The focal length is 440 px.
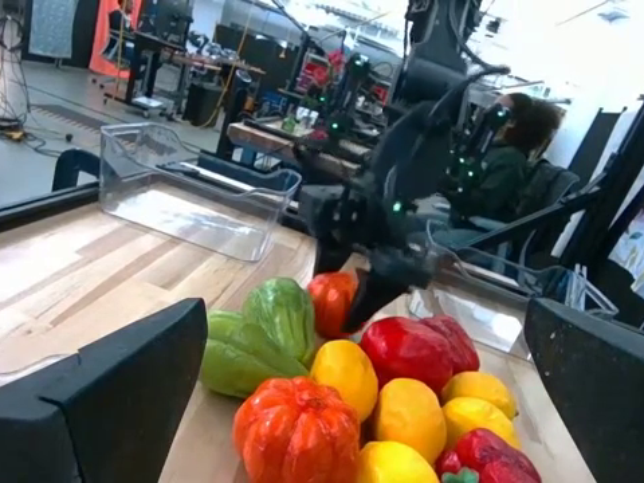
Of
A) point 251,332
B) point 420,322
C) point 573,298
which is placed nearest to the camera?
point 251,332

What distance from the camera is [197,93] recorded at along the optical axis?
5.19 metres

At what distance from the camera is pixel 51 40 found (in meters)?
5.03

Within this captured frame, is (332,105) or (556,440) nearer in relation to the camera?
(556,440)

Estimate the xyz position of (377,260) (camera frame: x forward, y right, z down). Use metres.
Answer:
(0.393, 0.050, 0.018)

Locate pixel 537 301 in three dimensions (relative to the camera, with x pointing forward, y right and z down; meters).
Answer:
(0.104, 0.052, 0.015)

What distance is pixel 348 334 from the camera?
17.54 inches

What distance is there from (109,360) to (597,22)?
5237mm

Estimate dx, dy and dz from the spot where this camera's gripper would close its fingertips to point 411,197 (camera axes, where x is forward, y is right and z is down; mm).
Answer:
(274, 66, -58)

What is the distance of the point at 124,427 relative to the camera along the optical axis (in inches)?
2.84

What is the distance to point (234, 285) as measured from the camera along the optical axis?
516 millimetres

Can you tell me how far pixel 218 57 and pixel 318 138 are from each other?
3.56 meters

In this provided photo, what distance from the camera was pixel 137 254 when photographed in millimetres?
508

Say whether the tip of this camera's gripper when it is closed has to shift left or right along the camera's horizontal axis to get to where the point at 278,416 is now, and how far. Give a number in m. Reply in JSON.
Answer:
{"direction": "left", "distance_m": 0.039}

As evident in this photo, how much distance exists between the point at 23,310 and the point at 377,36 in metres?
5.10

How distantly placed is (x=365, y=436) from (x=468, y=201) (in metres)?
2.02

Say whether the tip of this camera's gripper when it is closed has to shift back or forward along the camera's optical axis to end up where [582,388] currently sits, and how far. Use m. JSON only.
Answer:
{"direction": "back", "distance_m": 0.024}

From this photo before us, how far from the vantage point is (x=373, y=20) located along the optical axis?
15.653 ft

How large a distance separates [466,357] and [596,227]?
0.43 metres

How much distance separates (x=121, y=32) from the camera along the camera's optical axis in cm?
492.5

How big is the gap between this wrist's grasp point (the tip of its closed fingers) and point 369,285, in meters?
0.31

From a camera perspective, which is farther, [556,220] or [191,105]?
[191,105]

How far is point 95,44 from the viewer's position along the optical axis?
5098mm

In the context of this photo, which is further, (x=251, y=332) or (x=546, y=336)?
(x=251, y=332)

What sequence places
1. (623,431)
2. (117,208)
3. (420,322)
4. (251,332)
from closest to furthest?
1. (623,431)
2. (251,332)
3. (420,322)
4. (117,208)

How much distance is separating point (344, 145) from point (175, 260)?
1563 mm

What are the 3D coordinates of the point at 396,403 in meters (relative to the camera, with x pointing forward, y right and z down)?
(0.331, 0.057, 0.124)
